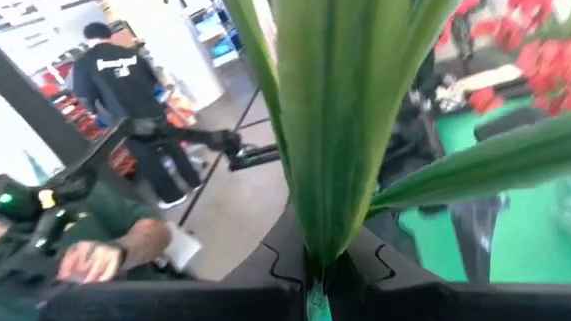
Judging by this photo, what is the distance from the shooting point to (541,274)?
1.474 feet

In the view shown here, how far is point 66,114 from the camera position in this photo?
1.82 metres

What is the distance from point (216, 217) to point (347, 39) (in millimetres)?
2478

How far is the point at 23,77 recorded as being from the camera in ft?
5.44

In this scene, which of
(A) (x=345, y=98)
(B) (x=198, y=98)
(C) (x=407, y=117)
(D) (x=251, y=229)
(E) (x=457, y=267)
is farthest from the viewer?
(B) (x=198, y=98)

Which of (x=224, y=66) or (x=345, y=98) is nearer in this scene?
(x=345, y=98)

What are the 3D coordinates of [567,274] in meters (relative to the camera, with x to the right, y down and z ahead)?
(0.382, 0.155, 0.436)

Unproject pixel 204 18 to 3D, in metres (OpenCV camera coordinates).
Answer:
(-1.145, -2.006, 4.536)

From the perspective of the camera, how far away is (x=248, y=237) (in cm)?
210.3

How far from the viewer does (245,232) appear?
215.1cm

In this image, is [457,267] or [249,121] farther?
[249,121]

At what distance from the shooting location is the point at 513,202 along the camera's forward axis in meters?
0.56

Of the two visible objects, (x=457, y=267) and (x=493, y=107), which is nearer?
(x=493, y=107)

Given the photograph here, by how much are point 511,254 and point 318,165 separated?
553mm

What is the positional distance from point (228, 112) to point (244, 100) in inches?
10.07

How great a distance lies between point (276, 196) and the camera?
7.656 feet

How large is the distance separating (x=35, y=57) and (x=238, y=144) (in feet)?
12.51

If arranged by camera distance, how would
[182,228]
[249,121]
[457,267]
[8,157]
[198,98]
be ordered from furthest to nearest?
[198,98]
[249,121]
[182,228]
[8,157]
[457,267]

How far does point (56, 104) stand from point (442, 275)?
2.04 m

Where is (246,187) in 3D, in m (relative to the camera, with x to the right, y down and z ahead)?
(-0.315, 0.218, 2.609)

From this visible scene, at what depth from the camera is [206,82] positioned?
423.5 centimetres

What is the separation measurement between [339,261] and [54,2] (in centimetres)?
490.6

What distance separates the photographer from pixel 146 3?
144.97 inches
